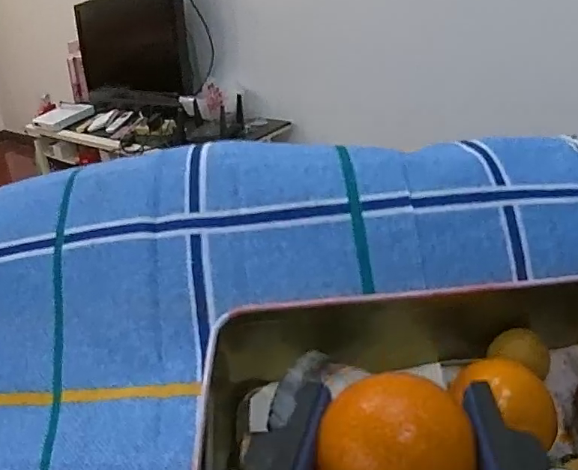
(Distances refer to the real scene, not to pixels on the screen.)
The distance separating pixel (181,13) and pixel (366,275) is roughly 1538 mm.
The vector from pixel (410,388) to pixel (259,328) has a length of 81 mm.
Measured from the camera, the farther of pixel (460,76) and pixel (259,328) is pixel (460,76).
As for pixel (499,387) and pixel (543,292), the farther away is pixel (543,292).
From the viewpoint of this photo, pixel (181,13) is 1453 mm away.
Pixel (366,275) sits 208 mm from the camera.
